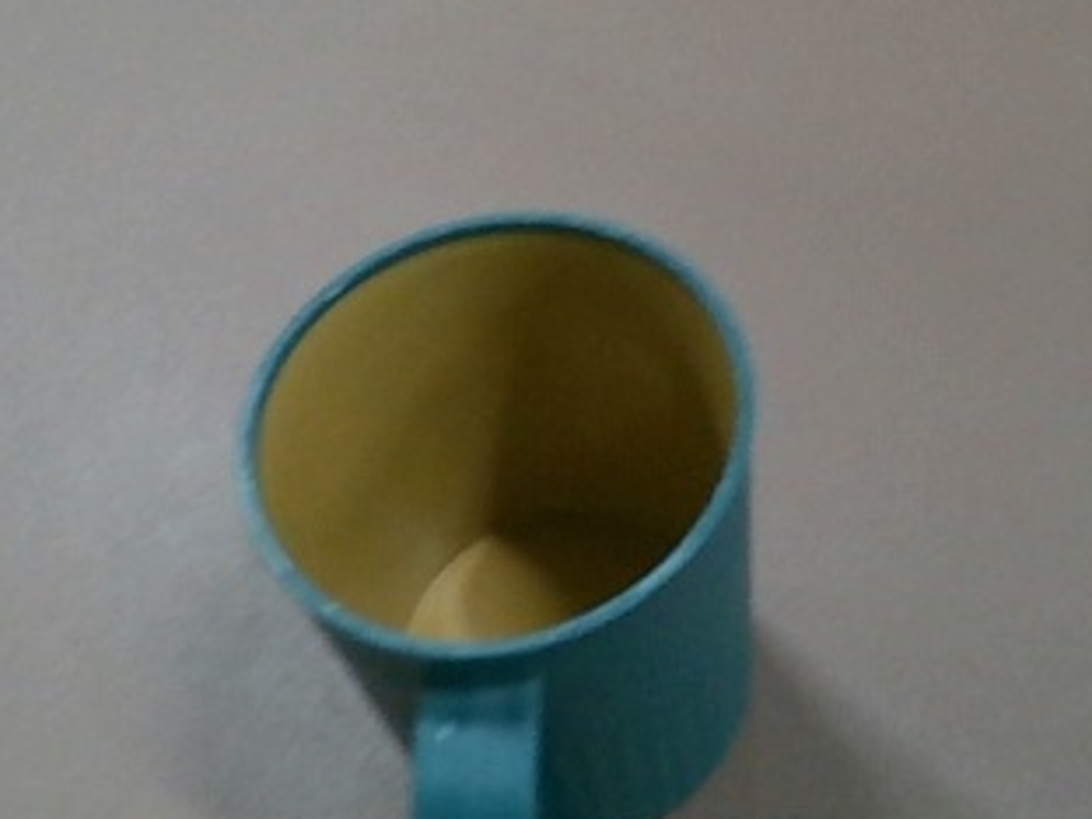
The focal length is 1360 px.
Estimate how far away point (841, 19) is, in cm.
39.0
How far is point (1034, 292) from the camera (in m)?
0.322
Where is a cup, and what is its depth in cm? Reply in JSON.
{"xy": [502, 428], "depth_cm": 27.9}
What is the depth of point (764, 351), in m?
0.327
